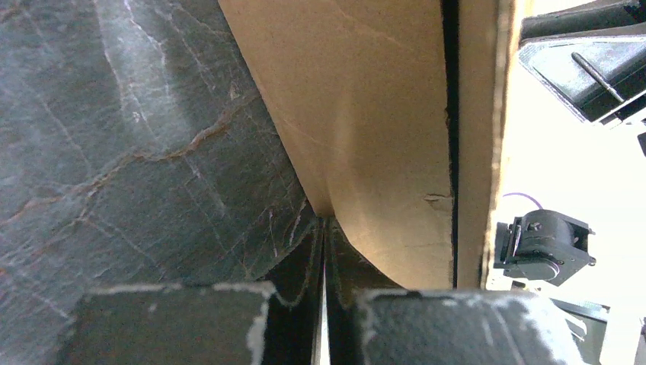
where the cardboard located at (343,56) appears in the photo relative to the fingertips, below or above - above
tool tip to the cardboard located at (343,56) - 7.8 cm
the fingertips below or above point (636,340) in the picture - above
